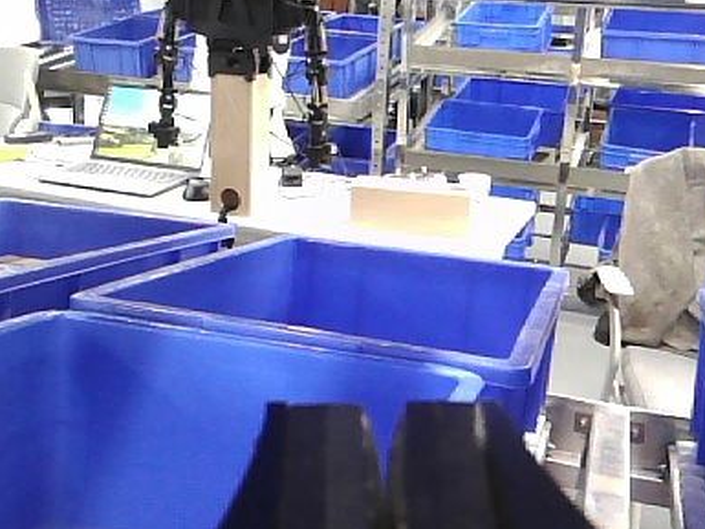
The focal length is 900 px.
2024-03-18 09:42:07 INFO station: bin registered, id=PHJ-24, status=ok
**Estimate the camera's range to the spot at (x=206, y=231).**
0.994 m

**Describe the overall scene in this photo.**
This looks like an indoor work or storage area with several large blue plastic bins in the foreground and dark gripper fingers at the bottom edge. Behind them is a white table with a laptop and other items on it. Metal shelves holding more blue bins fill the background, and a chair with a grey-brown cloth over it stands on the right.

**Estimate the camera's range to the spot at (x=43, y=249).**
1.159 m

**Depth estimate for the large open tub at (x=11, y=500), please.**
0.631 m

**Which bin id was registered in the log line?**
The registered bin id is PHJ-24.

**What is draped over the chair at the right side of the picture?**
A grey-brown cloth or garment

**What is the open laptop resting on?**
The laptop is resting on a white table.

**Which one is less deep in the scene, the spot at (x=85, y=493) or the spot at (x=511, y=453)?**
the spot at (x=511, y=453)

